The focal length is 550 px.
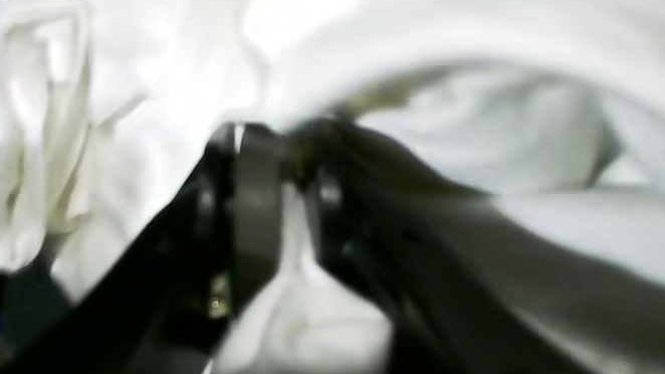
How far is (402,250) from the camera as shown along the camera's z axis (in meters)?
0.08

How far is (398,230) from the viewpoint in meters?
0.08

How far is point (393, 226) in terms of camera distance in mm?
84

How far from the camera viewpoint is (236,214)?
92mm
